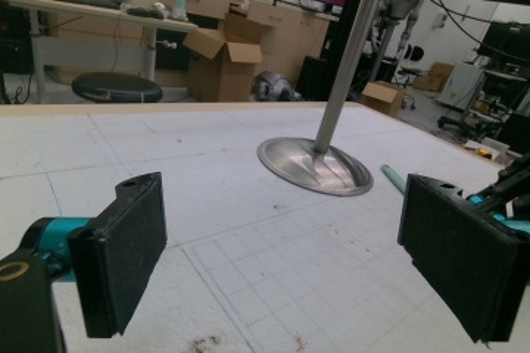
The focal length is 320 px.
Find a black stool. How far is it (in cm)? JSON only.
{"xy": [105, 87], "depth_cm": 109.7}
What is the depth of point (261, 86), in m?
2.622
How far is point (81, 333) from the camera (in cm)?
16.5
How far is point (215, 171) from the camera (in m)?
0.341
